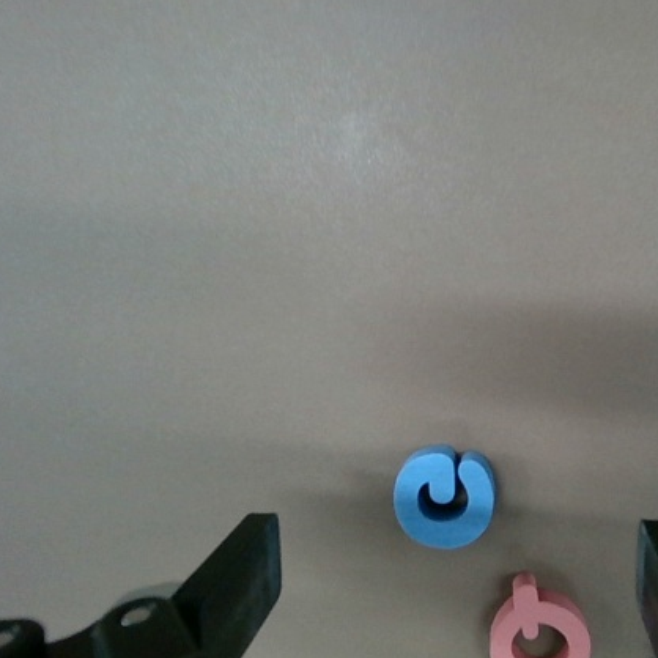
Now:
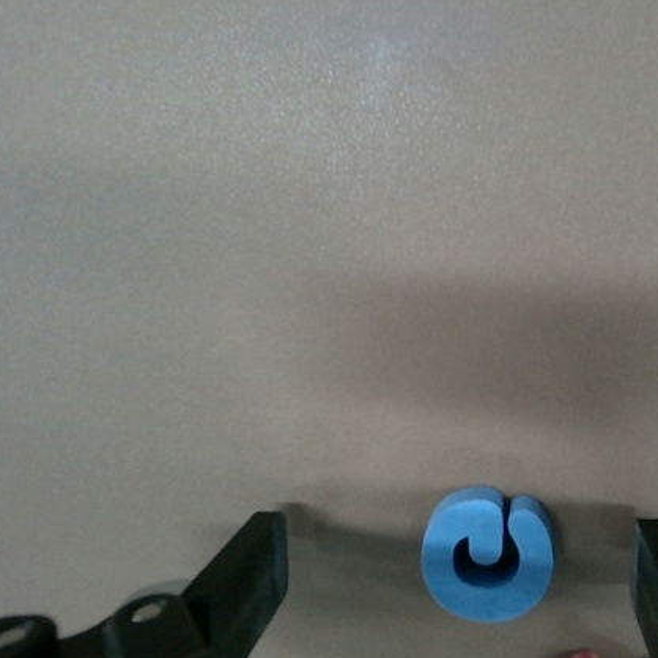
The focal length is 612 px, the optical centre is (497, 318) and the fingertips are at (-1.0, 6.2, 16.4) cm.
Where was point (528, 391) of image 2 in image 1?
[471, 371]
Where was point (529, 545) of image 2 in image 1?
[475, 487]
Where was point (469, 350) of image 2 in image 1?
[426, 341]
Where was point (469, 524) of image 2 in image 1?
[429, 473]
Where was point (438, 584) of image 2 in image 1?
[407, 520]
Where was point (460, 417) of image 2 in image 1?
[420, 392]
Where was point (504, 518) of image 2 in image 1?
[455, 467]
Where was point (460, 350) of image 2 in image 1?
[419, 342]
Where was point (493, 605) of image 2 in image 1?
[449, 535]
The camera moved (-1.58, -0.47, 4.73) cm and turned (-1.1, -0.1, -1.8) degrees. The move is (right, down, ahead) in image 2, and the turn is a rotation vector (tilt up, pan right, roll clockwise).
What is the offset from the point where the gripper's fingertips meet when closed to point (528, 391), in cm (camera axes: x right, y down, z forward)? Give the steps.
Match in image 1: (471, 371)
Lens distortion: small
Without the rotation = (471, 371) rotated by (1.1, 0.1, 1.8) degrees = (471, 358)
Shift in x = 471 - 528 = -57 px
Pixels from centre = 471 - 497 = -26 px
Depth = (focal length * move right - pixels from centre * move ahead) / shift = (612 * (-1.58) - (-26) * 4.73) / (-57) = (-966.96 - (-122.98)) / (-57) = -843.98 / (-57) = 14.8 cm
Right of the camera = (x - centre x) * depth / focal length = (528 - 497) * 14.8 / 612 = 0.7 cm
Down from the camera = (y - centre y) * depth / focal length = (391 - 318) * 14.8 / 612 = 1.8 cm
From the fingertips = (right, down, depth) - fingertips = (0.7, 1.8, 14.8) - (-1.0, 6.2, 16.4) = (1.7, -4.4, -1.6) cm
Between the fingers? no
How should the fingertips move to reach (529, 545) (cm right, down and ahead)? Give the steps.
Match in image 1: (475, 487)
Lens distortion: small
Without the rotation = (475, 487) rotated by (1.1, 0.1, 1.8) degrees = (471, 474)
Shift in y = 474 - 545 = -71 px
Pixels from centre = 474 - 318 = 156 px
Depth = (focal length * move down - pixels from centre * move ahead) / shift = (612 * (-0.47) - 156 * 4.73) / (-71) = (-287.64 - 737.88) / (-71) = -1025.52 / (-71) = 14.4 cm
Right of the camera = (x - centre x) * depth / focal length = (529 - 497) * 14.4 / 612 = 0.8 cm
Down from the camera = (y - centre y) * depth / focal length = (545 - 318) * 14.4 / 612 = 5.3 cm
From the fingertips = (right, down, depth) - fingertips = (0.8, 5.3, 14.4) - (-1.0, 6.2, 16.4) = (1.8, -0.9, -2.0) cm
Between the fingers? yes
